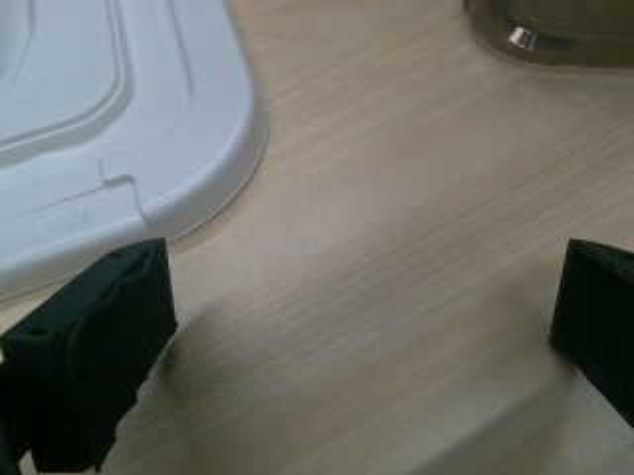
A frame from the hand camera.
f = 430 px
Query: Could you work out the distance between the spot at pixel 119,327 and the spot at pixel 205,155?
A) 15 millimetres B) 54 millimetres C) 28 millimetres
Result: B
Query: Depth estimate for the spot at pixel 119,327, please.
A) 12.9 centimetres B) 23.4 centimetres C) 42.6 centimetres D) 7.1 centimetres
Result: D
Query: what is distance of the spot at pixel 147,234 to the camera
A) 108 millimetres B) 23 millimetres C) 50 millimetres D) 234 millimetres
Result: A
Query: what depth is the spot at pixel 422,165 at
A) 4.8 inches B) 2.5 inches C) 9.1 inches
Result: A
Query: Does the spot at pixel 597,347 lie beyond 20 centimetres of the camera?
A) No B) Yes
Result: A
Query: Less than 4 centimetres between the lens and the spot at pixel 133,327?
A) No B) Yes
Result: A
